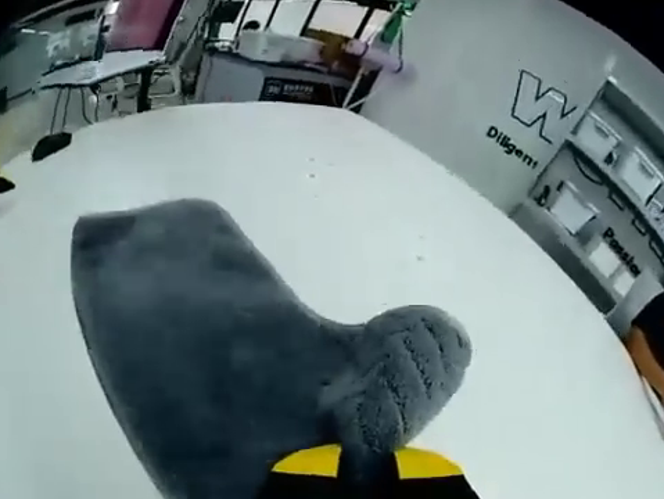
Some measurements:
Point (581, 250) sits 1.39 m from the camera.
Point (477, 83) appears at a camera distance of 2.01 m.
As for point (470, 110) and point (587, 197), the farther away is point (470, 110).
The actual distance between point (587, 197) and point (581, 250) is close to 0.67 m.
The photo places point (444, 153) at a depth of 2.42 m.
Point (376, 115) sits 2.65 m from the camera.
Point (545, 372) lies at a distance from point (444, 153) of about 2.45 m.
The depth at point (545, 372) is 0.33 m.
